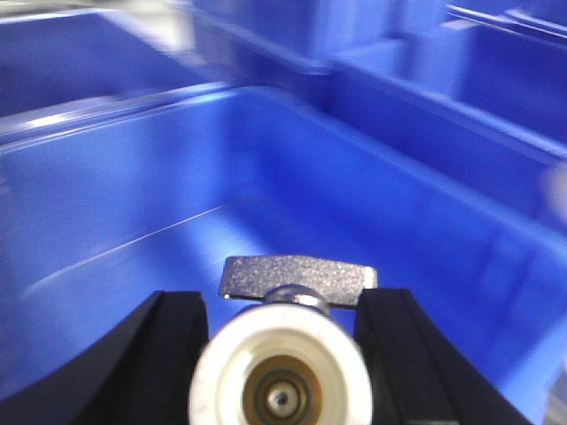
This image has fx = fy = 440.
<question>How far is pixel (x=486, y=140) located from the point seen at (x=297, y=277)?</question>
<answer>44.0 cm.</answer>
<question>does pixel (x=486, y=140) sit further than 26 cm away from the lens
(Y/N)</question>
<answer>Y.</answer>
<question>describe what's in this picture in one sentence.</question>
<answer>a gripper with black parts and a round white piece with a brass-coloured centre sits in front of a blurry blue bin, with more blue shapes behind it.</answer>
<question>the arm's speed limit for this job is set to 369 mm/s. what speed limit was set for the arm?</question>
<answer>369 mm/s</answer>
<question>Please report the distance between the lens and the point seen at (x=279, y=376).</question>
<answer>9.0 cm.</answer>
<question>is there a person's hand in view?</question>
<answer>no, there isn't</answer>
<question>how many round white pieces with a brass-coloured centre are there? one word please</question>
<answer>one</answer>
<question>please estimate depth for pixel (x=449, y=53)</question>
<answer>77.7 cm.</answer>
